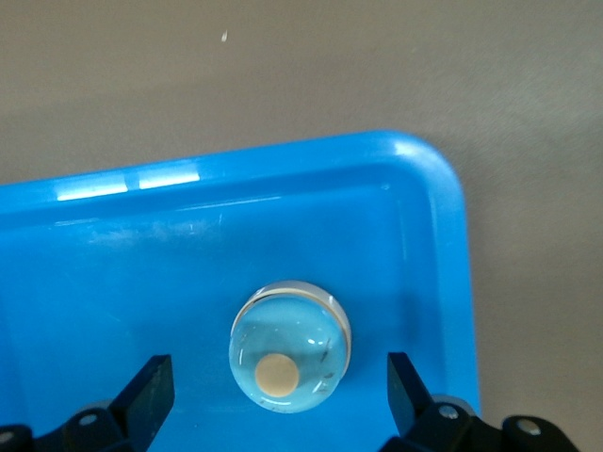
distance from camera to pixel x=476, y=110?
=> About 180 mm.
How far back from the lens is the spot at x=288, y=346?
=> About 167 mm.
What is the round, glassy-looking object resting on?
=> It is resting on the tray.
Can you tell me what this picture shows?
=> A robot gripper's black fingers are over a shiny blue tray holding a round, clear-looking object with a pale rim and a beige circle, all on a plain brownish-grey surface.
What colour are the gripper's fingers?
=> The gripper's fingers are black.
